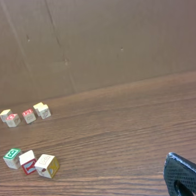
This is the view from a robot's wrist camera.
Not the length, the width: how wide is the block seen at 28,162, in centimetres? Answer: That'd be about 3.2 cm.
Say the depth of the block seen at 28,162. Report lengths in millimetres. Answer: 348 mm from the camera.
